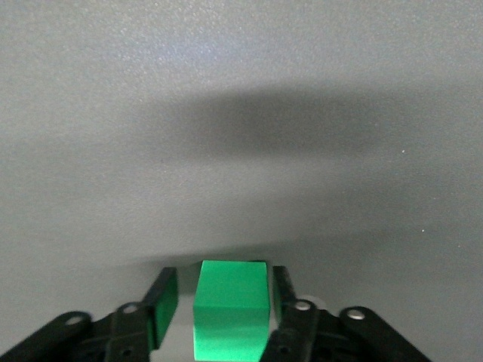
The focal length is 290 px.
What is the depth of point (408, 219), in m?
0.150
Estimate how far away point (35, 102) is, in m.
0.133
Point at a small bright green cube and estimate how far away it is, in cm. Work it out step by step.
Position in the image: (230, 309)
Edges: (193, 311), (269, 311)
Size in pixels = 269 − 193 = 76 px
Actual size ≈ 3.4 cm
Distance from the camera = focal length × actual size / size in pixels = 290 × 3.4 / 76 = 13.0 cm
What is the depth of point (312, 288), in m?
0.166
